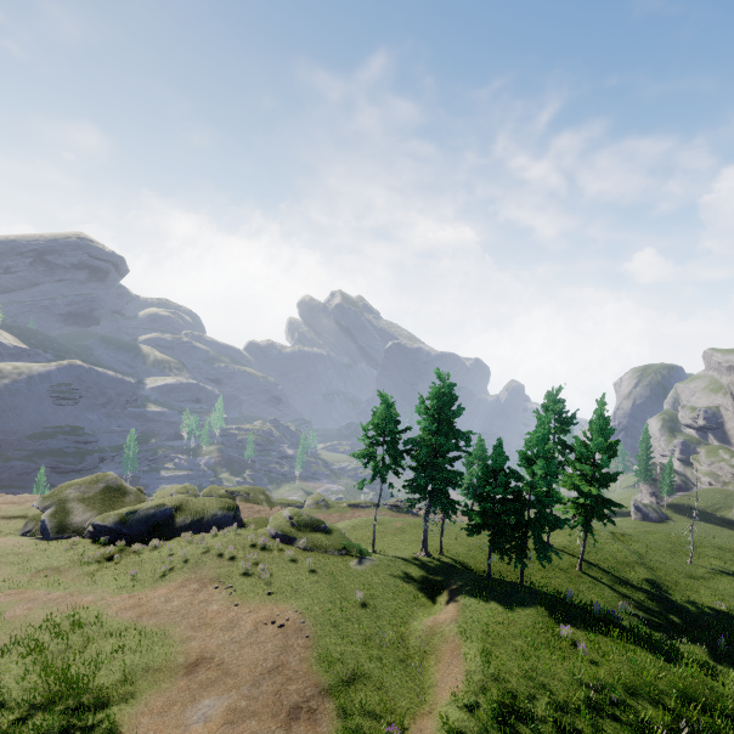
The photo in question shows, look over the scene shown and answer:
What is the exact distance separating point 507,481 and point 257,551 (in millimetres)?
17645

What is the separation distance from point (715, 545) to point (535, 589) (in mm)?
27660

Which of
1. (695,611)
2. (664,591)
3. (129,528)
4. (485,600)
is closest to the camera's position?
(485,600)

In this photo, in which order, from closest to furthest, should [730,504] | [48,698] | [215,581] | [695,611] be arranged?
[48,698] < [215,581] < [695,611] < [730,504]

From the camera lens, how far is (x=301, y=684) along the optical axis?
53.0 ft

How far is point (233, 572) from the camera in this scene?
2480 centimetres

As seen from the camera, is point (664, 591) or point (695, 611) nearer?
point (695, 611)

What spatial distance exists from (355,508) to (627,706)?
54404mm

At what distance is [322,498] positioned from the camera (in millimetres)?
65269

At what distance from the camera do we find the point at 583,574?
2896cm

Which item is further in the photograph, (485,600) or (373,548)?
(373,548)

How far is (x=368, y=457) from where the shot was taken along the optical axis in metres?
30.1

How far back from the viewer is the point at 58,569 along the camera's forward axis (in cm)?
2738

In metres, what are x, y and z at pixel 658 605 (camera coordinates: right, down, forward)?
(19.82, 16.45, 26.32)

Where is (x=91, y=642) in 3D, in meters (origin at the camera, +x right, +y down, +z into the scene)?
(-13.47, 13.61, 18.89)

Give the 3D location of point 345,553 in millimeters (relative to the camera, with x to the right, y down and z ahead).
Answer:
(-1509, 13442, 27472)

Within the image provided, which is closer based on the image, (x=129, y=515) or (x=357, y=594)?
(x=357, y=594)

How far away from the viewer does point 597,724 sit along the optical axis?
13.5 m

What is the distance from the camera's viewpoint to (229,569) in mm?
25192

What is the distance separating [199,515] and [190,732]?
65.8 ft

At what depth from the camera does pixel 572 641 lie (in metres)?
17.9

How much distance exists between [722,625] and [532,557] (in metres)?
11.3

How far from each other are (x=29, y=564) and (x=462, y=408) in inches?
1309
